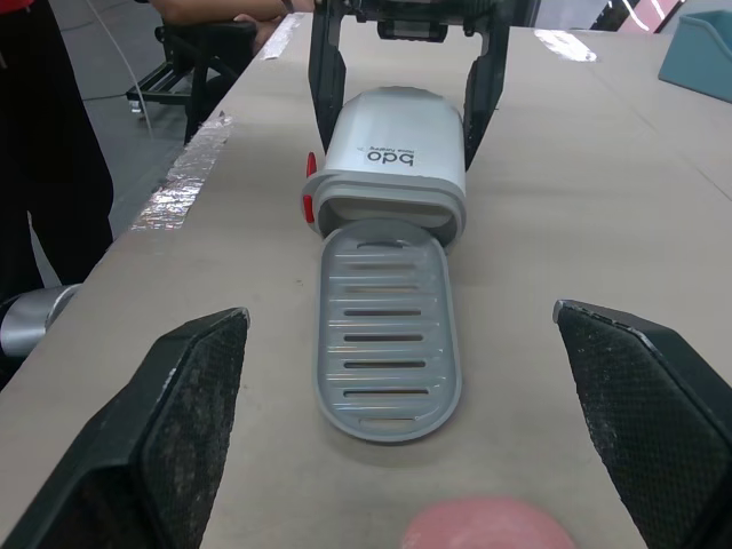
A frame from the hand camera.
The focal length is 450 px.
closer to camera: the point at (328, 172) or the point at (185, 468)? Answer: The point at (185, 468)
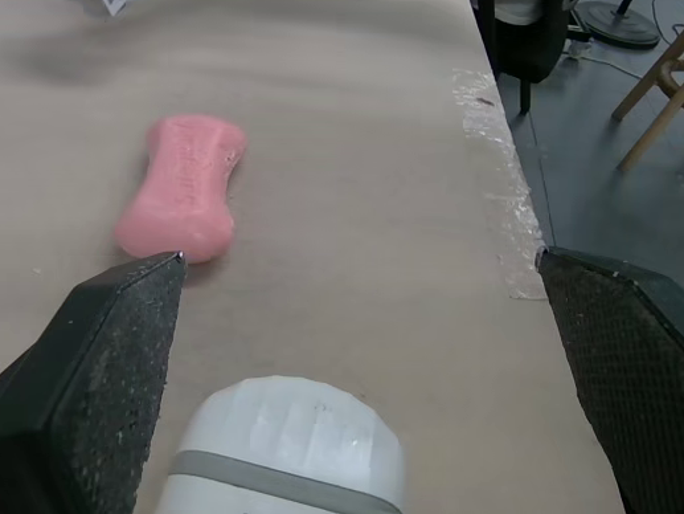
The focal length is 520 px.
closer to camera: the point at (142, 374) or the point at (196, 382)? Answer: The point at (142, 374)
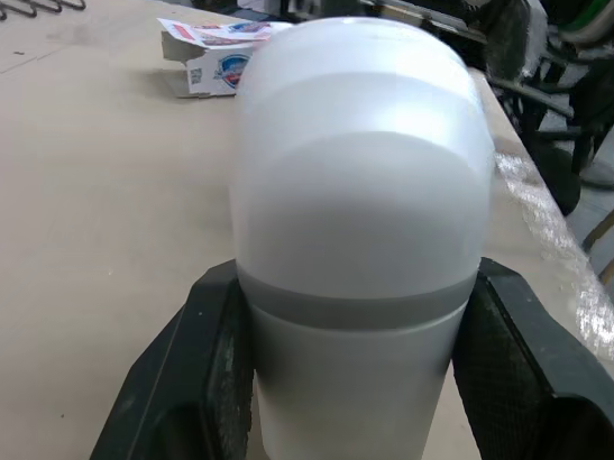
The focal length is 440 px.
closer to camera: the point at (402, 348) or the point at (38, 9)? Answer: The point at (402, 348)
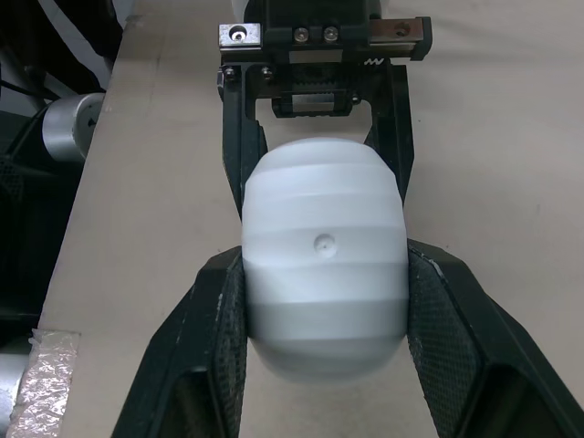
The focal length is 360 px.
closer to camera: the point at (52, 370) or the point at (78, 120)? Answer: The point at (52, 370)
